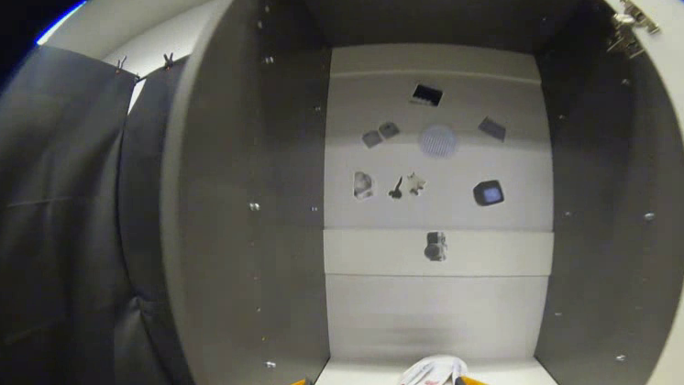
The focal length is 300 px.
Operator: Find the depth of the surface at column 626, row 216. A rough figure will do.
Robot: Around 192 mm.
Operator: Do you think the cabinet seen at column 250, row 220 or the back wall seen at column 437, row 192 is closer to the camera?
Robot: The cabinet.
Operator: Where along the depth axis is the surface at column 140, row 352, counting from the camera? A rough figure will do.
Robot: Around 685 mm.
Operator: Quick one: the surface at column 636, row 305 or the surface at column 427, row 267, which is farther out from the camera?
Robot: The surface at column 427, row 267.
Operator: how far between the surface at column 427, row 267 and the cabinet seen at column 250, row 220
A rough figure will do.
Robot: Around 269 mm.
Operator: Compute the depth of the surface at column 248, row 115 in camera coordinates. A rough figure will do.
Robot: Around 255 mm.
